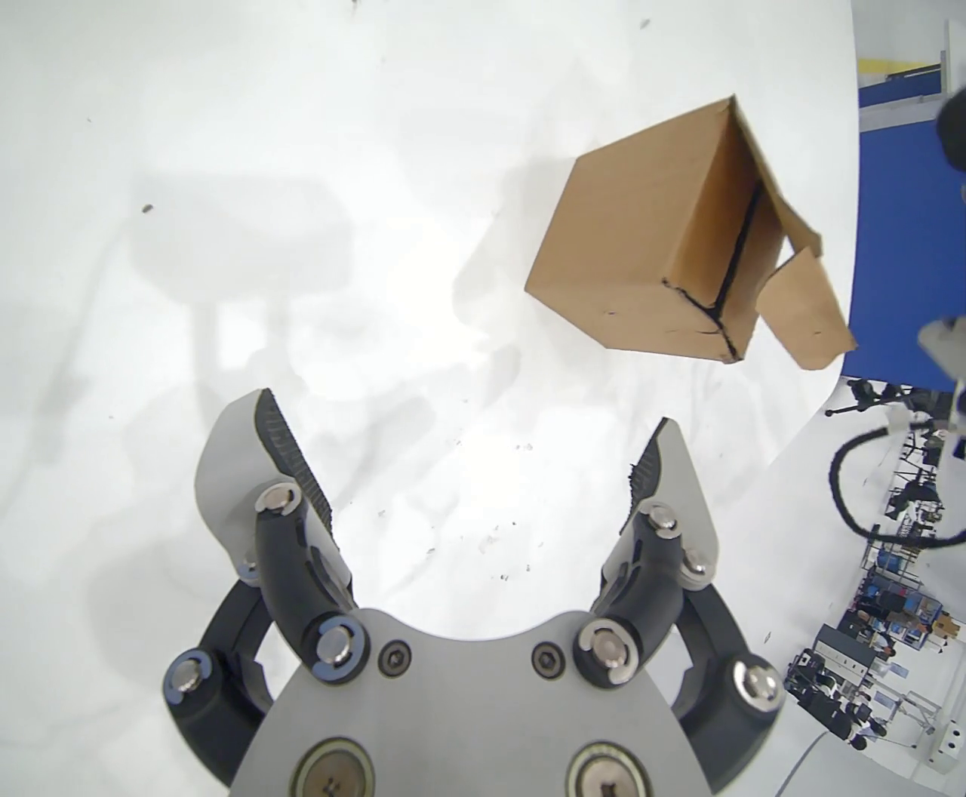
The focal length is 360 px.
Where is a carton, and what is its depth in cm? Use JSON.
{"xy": [641, 257], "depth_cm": 13.9}
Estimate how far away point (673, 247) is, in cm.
12.8
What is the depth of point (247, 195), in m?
0.125
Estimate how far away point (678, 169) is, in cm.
13.6
